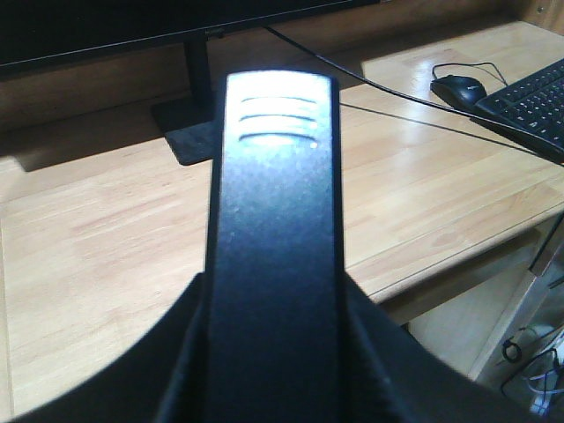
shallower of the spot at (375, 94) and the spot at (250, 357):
the spot at (250, 357)
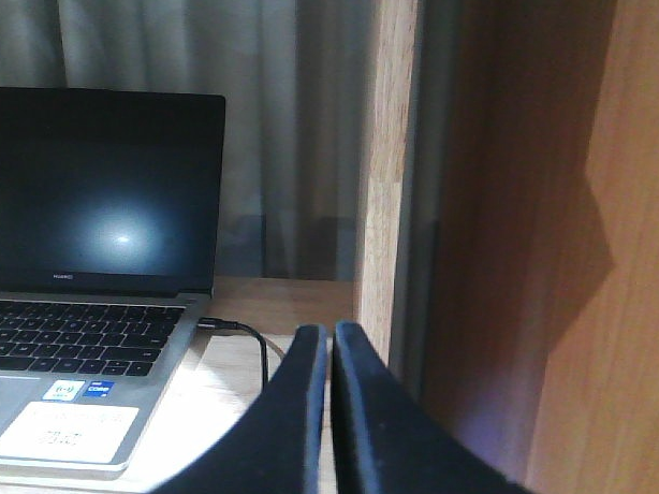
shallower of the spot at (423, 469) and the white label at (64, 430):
the spot at (423, 469)
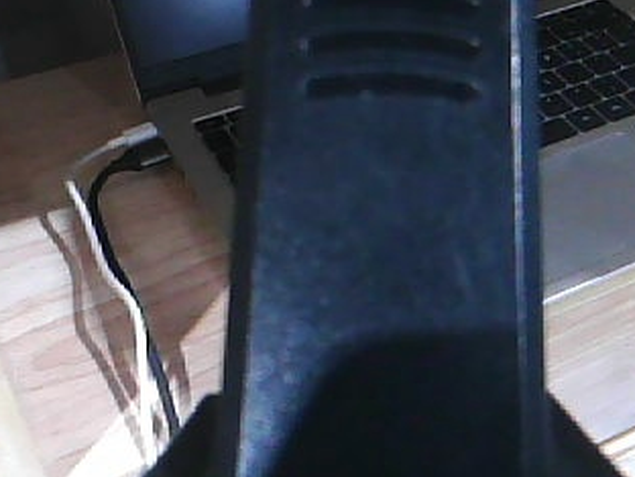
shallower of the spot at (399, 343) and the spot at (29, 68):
the spot at (399, 343)
